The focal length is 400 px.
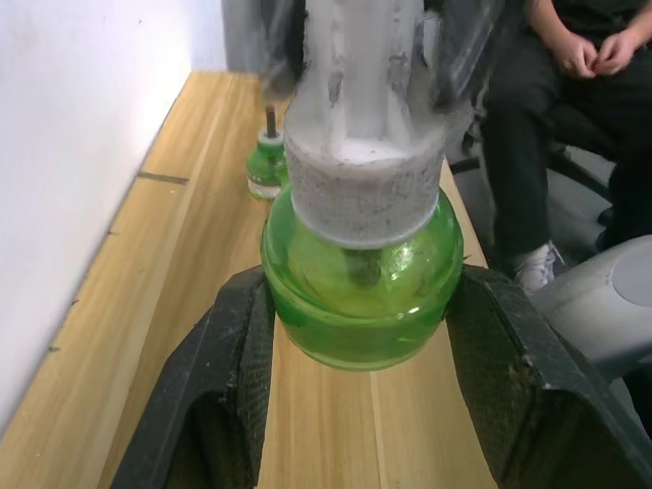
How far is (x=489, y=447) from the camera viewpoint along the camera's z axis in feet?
0.23

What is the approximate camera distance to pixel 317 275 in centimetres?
7.4

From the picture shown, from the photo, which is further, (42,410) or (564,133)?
(564,133)

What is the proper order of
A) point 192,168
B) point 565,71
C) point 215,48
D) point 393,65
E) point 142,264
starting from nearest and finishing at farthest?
point 393,65 → point 142,264 → point 192,168 → point 215,48 → point 565,71

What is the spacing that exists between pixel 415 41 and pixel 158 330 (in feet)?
0.77

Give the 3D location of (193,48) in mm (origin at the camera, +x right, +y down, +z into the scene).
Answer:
(-170, -249, 509)

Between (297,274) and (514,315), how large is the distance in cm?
3.9

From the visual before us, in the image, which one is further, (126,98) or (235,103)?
(235,103)

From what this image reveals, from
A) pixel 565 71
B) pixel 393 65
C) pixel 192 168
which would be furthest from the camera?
pixel 565 71

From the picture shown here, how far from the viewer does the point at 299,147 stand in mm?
60

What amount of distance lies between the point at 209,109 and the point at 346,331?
0.41 m

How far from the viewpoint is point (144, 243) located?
0.965 ft

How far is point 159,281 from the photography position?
27.1 centimetres

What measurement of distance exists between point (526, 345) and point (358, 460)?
16.7 centimetres

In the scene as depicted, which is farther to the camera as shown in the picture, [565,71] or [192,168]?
[565,71]

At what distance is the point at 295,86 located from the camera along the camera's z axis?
2.37 inches

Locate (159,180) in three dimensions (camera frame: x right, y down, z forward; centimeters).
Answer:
(-14.5, -5.4, 34.8)

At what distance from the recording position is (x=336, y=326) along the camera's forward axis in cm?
7.7

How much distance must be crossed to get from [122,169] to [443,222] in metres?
0.32

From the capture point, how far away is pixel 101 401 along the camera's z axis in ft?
0.70

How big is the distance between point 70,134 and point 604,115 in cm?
99.8

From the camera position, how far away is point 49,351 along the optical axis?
233 mm

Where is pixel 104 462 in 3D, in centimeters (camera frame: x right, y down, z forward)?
(-10.8, 10.7, 19.3)
